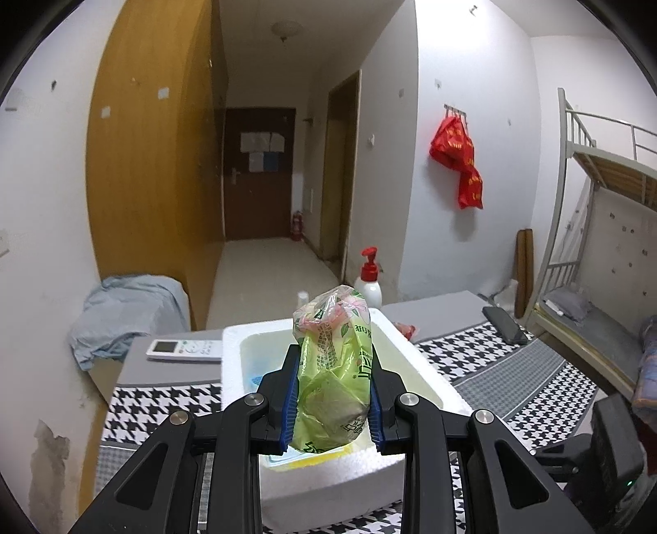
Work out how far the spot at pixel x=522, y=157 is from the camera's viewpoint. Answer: 149.7 cm
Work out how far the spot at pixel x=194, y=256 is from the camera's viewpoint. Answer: 152.0 cm
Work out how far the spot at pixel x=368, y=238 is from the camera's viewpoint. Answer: 190.6 cm
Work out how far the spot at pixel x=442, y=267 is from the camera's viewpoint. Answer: 164.9 cm
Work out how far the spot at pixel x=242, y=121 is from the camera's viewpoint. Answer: 291.5 cm
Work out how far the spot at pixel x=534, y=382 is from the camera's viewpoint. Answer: 35.8 cm
